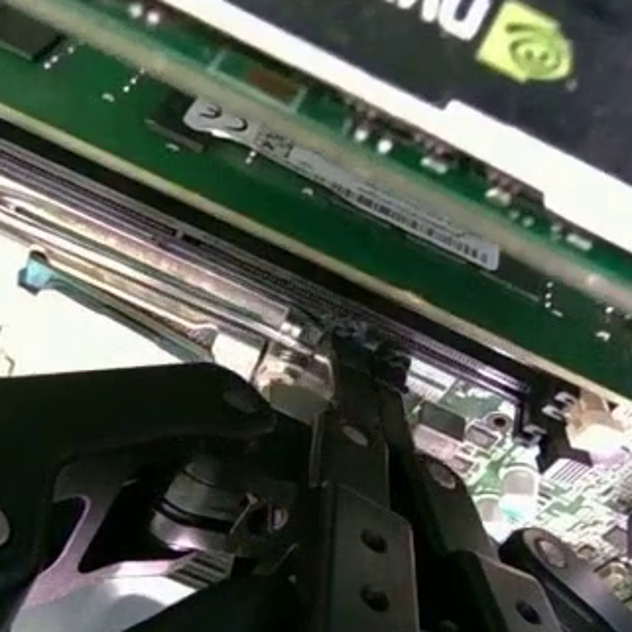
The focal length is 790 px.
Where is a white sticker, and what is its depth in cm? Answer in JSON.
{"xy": [408, 221], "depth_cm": 10.8}
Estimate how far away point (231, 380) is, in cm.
12.1
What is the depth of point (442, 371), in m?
0.15
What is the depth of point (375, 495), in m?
0.11
